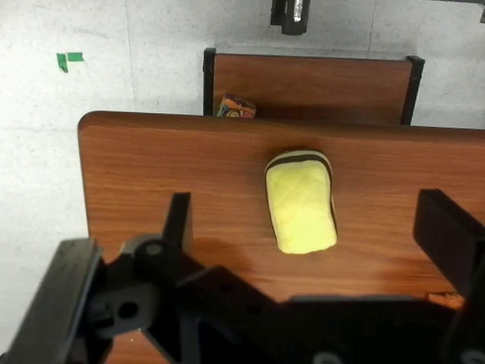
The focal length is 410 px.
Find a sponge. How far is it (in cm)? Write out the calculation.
Pixel: (300, 200)
Opposite edges: (296, 150), (305, 253)
Span in pixels = sqrt((305 - 296)^2 + (253 - 150)^2) = 103 px
Physical span ≈ 8.3 cm
Depth = focal length * physical span / span in pixels = 410 * 8.3 / 103 = 33.0 cm
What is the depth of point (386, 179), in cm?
35.4
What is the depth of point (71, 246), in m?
0.112
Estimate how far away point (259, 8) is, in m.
0.996
